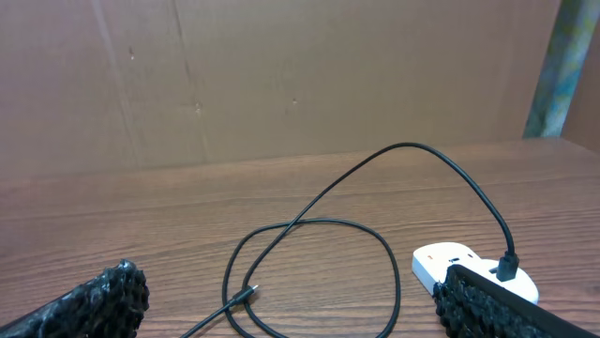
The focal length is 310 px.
Give me the direct distance from the brown cardboard wall at pixel (280, 84) to the spot at (305, 228).
29.5 centimetres or so.
Is the spot at (469, 199) nearer the camera than the spot at (64, 121), or is it the reverse?
The spot at (469, 199) is nearer.
The brown cardboard wall at pixel (280, 84) closer than 30 centimetres to the lens? (yes/no)
No.
Tell me how far into the scene the spot at (168, 144) sits, measured from the camera.
62.6 centimetres, roughly.
Give me the range from the camera to the spot at (411, 17).
About 53.3 centimetres from the camera.
In the actual world, the spot at (411, 17) is how far from the spot at (469, 199)?
Approximately 32.8 centimetres.
What's the depth of the spot at (350, 246) in this frame?
37.4 centimetres.
